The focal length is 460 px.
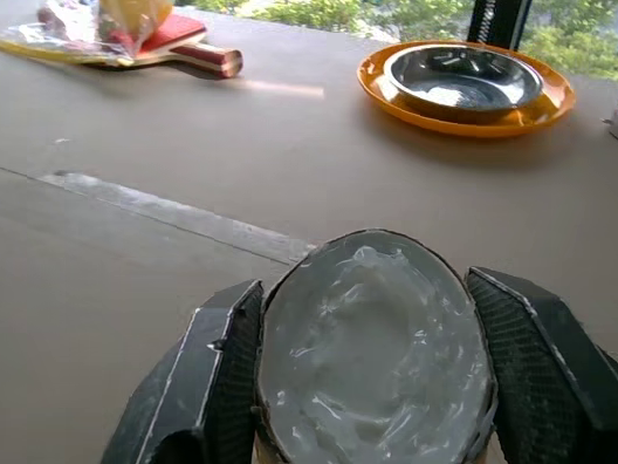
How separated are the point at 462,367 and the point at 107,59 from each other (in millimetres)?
488

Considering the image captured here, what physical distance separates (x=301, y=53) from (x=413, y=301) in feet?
1.479

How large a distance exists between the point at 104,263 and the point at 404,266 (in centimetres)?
21.2

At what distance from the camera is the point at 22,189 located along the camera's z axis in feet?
1.038

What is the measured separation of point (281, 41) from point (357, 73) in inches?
5.52

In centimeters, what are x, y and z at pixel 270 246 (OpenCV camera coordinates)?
(-2.2, 0.9, 27.1)

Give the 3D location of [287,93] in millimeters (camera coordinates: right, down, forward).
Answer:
(-19, -126, 427)

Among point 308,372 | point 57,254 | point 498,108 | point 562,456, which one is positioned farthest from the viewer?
point 498,108

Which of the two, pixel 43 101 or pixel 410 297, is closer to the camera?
pixel 410 297

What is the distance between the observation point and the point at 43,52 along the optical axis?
1.620 feet

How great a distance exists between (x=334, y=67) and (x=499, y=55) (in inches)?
6.09

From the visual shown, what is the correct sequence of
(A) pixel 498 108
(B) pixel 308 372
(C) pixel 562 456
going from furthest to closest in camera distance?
(A) pixel 498 108, (B) pixel 308 372, (C) pixel 562 456

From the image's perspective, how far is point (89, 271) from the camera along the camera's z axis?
0.258 m

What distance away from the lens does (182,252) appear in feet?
0.880

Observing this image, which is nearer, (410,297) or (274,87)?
(410,297)

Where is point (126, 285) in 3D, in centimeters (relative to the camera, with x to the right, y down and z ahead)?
(-9.6, 2.8, 25.0)

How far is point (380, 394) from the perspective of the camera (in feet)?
0.276

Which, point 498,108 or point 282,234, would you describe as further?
point 498,108

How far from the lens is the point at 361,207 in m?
0.296

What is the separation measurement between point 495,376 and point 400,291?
2.4cm

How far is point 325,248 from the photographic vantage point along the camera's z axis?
0.105m

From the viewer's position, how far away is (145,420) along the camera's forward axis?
62mm

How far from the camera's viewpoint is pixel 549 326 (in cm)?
7.0
